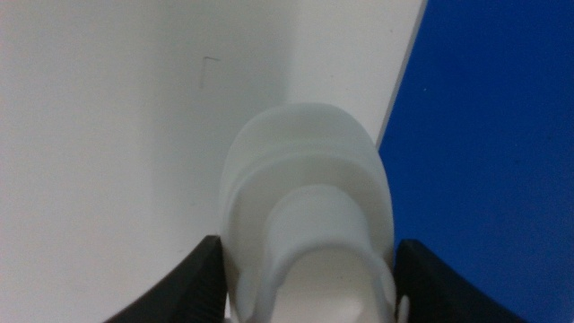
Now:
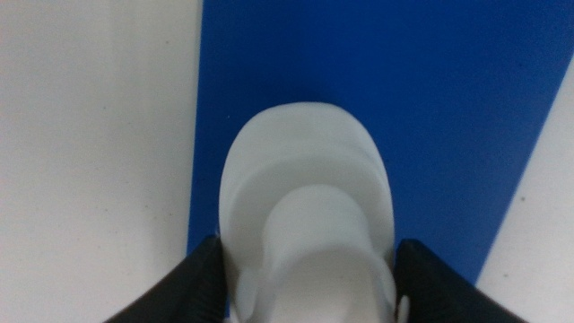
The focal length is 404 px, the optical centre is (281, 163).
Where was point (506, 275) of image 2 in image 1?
out of view
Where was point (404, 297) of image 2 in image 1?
on the gripper
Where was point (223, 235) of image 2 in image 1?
on the gripper
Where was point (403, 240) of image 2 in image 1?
on the gripper
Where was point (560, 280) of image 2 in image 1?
out of view
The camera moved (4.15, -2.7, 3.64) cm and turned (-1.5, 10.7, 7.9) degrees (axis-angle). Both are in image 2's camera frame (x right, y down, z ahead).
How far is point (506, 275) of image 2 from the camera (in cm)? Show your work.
Same point in image 1: out of view, so can't triangulate
Estimated depth ≈ 14.5 cm
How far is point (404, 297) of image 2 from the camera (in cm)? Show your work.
Same point in image 1: it moves with the camera, so can't triangulate
Estimated depth ≈ 10.5 cm
